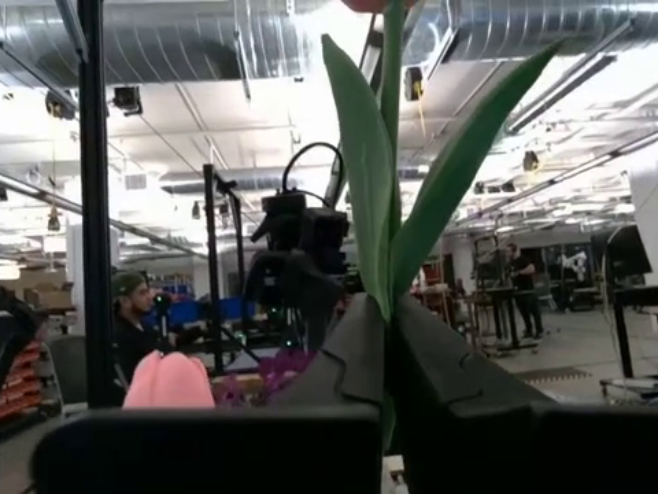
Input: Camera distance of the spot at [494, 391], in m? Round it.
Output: 0.06 meters
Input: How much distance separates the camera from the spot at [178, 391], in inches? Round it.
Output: 6 inches
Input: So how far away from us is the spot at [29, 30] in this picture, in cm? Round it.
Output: 243 centimeters
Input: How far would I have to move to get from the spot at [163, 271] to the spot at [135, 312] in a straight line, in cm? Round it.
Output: 301 centimeters
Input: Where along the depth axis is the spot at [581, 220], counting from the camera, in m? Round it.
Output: 5.55 meters
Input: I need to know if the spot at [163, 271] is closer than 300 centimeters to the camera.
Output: No
